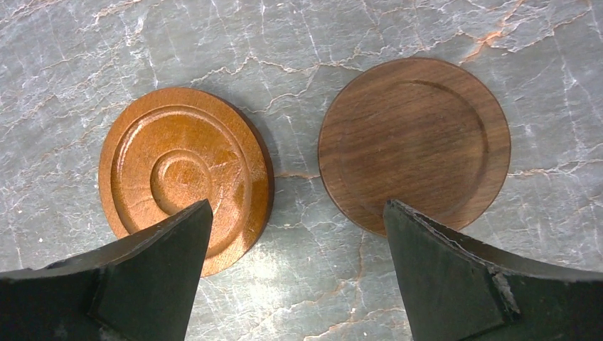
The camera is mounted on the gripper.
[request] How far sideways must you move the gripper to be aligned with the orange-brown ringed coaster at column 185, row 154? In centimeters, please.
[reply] Left by 6.4 cm.
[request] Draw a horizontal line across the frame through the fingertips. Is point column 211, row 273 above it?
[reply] No.
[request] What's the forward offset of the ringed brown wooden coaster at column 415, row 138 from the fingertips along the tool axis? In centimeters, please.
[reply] 2.6 cm.
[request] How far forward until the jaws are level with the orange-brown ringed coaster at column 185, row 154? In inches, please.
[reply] 1.5 in.
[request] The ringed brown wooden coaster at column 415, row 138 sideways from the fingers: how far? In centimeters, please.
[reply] Right by 5.8 cm.
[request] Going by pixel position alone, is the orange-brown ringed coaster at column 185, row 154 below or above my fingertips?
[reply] Above.
